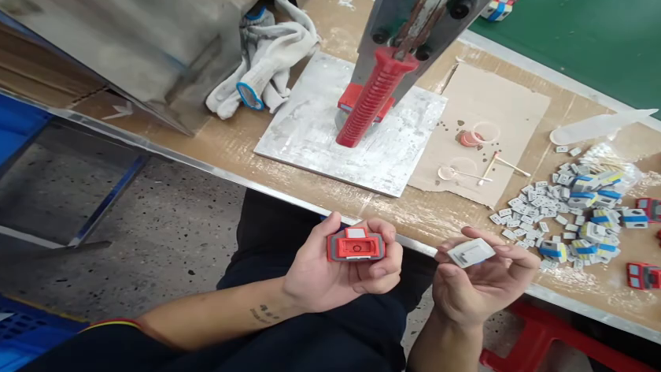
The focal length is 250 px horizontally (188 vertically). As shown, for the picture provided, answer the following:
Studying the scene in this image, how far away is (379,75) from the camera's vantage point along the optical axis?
5.58 inches

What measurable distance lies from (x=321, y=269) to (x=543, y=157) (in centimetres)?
39.4

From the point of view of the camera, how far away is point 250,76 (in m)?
0.261

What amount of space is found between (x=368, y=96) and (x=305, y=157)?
0.549ft

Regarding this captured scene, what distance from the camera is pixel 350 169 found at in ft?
1.028

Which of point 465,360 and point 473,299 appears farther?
point 465,360

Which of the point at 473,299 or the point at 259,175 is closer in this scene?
the point at 473,299

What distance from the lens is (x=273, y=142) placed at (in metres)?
0.310

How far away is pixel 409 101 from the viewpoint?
1.097ft

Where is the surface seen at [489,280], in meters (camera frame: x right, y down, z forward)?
(0.153, 0.120, 0.227)

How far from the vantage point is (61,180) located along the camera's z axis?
98.4cm

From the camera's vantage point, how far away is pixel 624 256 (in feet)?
1.207

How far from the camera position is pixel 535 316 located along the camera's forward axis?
0.998m

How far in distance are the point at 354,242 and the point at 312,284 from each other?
0.059 meters

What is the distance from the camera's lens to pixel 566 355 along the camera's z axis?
1140 mm

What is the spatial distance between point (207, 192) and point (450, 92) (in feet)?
3.222

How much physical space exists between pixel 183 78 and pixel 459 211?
0.377 metres

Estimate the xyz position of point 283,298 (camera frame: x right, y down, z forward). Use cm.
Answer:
(-4.2, 13.4, 21.6)

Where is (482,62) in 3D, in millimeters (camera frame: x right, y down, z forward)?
(229, -245, 375)

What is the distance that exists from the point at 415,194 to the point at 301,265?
0.205 meters
